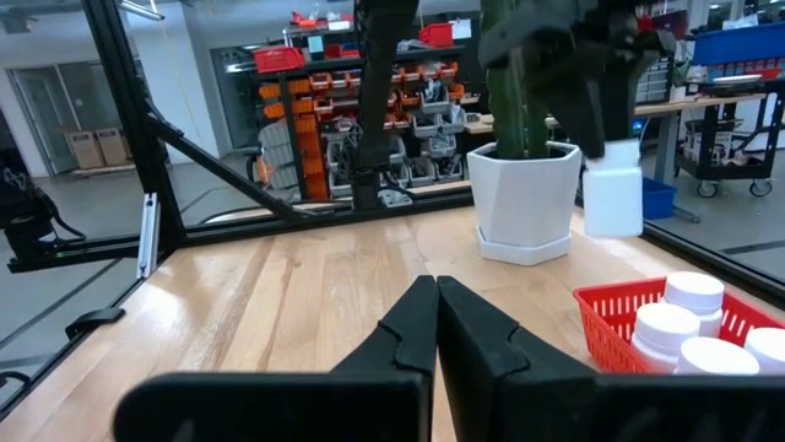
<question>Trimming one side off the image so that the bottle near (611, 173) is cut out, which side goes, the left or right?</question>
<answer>right</answer>
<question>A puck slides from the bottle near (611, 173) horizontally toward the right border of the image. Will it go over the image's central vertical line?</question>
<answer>no</answer>
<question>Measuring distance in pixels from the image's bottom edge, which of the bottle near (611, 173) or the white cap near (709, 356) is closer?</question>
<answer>the white cap</answer>
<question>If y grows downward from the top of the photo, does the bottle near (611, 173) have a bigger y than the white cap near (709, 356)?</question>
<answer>no</answer>
